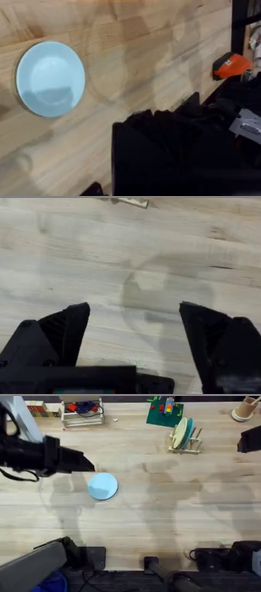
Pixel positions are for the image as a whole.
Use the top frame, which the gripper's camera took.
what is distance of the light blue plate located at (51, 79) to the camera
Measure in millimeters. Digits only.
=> 304
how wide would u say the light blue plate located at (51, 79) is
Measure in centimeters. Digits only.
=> 11.3
